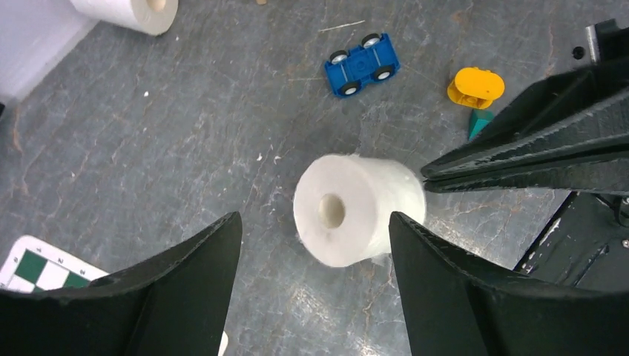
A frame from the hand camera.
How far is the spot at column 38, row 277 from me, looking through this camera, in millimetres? 442 millimetres
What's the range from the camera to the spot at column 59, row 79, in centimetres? 49.2 centimetres
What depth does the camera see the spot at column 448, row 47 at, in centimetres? 46.1 centimetres
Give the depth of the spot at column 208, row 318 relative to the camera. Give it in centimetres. 10.2 centimetres
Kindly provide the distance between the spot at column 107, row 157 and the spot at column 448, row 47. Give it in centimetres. 52.2 centimetres
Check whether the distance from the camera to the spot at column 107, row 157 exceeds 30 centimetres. Yep
